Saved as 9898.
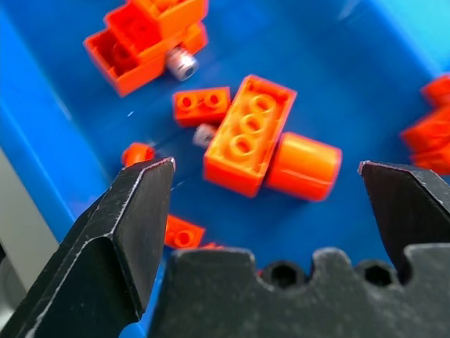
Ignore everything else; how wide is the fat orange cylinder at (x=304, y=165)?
about 3.3 cm
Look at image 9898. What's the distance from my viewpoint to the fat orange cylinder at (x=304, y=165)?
about 15.5 cm
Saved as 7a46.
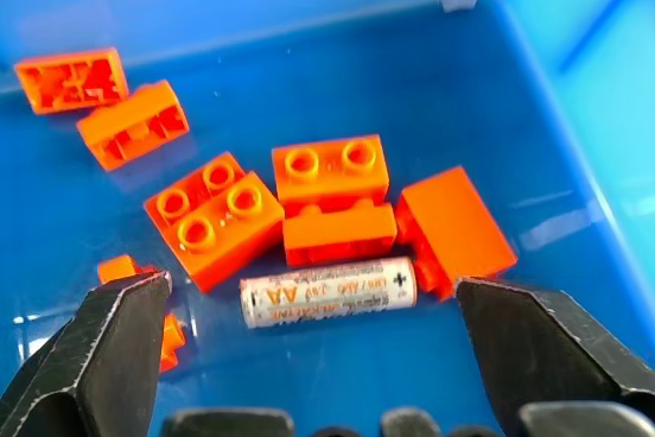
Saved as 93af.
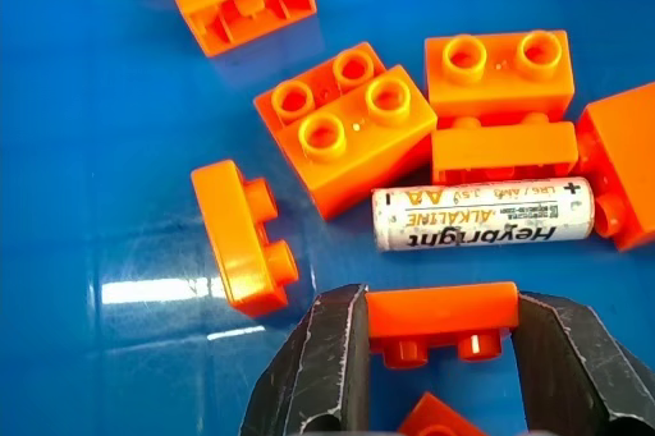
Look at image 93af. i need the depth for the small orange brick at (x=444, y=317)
about 10.0 cm
